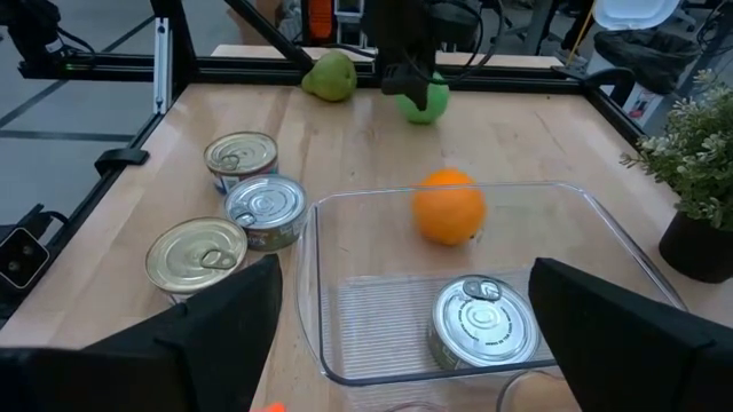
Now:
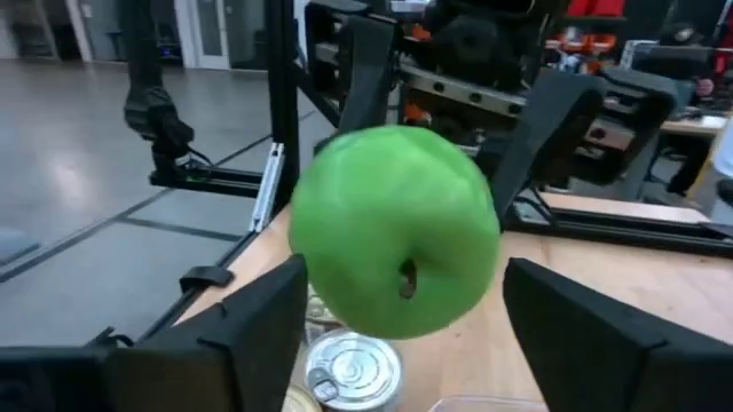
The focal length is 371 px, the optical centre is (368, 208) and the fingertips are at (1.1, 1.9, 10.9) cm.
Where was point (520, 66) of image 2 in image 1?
out of view
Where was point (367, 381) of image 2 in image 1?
[277, 209]
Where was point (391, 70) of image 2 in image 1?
out of view
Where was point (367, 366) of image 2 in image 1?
[277, 200]
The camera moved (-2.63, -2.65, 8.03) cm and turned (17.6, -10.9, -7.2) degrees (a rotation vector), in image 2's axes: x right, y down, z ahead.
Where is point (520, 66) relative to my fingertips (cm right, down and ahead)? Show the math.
Same point in image 1: out of view, so can't triangulate
Estimated depth: about 17.9 cm
Right of the camera = (x - centre x) * depth / focal length = (520 - 368) * 17.9 / 371 = 7.3 cm
Down from the camera = (y - centre y) * depth / focal length = (66 - 208) * 17.9 / 371 = -6.9 cm
Offset = (right, down, depth) - fingertips = (7.3, -6.9, 17.9) - (1.1, 1.9, 10.9) = (6.2, -8.8, 7.0) cm
Between the fingers? no
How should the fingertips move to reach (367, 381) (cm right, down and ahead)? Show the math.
Same point in image 1: (277, 209)
Lens distortion: small
Corrected for the turn = (277, 209) rotated by (-17.6, 10.9, 7.2) degrees = (341, 318)
Disparity in y = 318 - 381 = -63 px
Pixels from centre = 318 - 208 = 110 px
Depth = (focal length * move down - pixels from centre * move ahead) / disparity = (371 * (-2.65) - 110 * 8.03) / (-63) = (-983.15 - 883.3) / (-63) = -1866.45 / (-63) = 29.6 cm
Right of the camera: about -0.1 cm
Down from the camera: about 14.0 cm
Offset = (right, down, depth) - fingertips = (-0.1, 14.0, 29.6) - (1.1, 1.9, 10.9) = (-1.2, 12.1, 18.7) cm
Between the fingers? no
